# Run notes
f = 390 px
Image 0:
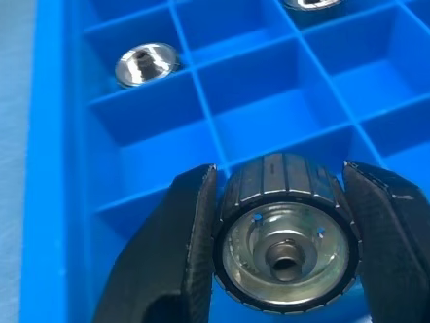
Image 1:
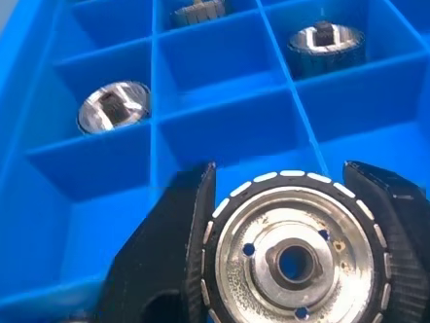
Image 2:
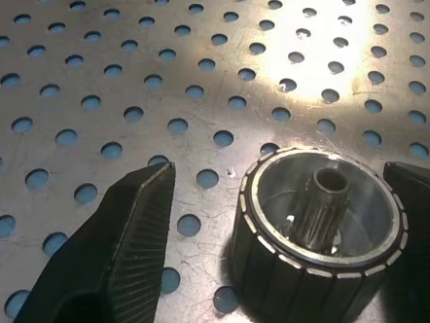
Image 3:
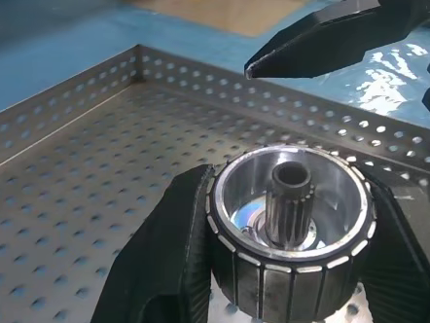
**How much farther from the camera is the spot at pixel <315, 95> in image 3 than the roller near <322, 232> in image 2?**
0.239 m

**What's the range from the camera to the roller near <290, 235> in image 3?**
0.083 m

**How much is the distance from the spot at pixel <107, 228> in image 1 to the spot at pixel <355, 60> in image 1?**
0.125 m

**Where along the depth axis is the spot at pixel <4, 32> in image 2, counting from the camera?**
0.146 m

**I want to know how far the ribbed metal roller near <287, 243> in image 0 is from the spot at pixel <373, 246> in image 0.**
0.019 m

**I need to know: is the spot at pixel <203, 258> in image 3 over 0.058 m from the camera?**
yes

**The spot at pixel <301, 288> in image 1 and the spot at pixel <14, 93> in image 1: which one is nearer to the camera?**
the spot at pixel <301, 288> in image 1

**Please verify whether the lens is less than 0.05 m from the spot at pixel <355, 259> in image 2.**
no

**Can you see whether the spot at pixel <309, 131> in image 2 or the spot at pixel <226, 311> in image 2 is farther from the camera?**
the spot at pixel <309, 131> in image 2

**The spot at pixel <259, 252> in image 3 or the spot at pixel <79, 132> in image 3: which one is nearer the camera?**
the spot at pixel <259, 252> in image 3

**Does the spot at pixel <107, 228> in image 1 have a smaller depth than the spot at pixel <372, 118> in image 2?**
no

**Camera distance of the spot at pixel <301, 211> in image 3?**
0.080 m

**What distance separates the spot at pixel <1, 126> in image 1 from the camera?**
0.142 m

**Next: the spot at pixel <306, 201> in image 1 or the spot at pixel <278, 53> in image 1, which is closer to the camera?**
the spot at pixel <306, 201> in image 1

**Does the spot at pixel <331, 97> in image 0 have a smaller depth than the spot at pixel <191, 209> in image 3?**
no

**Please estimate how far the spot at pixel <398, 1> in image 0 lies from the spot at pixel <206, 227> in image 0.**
0.154 m

